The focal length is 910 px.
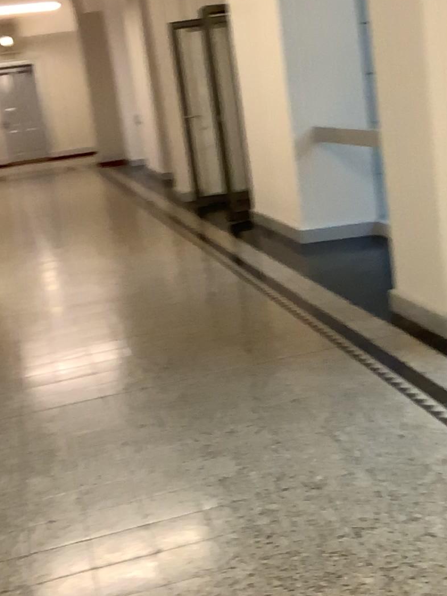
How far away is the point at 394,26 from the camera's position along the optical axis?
455 cm

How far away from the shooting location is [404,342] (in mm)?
4670

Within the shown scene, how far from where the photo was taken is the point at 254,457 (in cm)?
355

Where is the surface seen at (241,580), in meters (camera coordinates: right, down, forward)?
(0.05, 0.83, 2.71)

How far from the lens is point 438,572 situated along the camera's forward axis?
260 centimetres

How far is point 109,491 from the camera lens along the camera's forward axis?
3438 millimetres

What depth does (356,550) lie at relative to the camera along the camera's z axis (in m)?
2.77

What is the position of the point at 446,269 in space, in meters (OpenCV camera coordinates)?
(1.14, -0.14, 4.63)

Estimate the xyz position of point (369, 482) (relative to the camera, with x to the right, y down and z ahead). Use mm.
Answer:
(510, 644, 3203)

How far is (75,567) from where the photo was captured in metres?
2.92

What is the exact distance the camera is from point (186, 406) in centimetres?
420

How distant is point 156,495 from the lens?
335 centimetres
